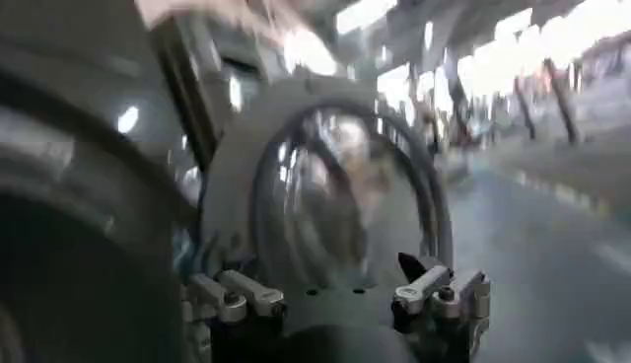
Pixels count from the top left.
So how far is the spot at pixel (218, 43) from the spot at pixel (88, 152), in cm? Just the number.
39.1
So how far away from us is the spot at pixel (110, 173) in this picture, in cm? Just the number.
34.8
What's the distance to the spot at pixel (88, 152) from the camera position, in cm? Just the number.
33.2
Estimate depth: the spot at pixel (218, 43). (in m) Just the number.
0.634
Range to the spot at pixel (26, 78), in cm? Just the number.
28.5
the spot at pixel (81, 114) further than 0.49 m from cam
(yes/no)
no
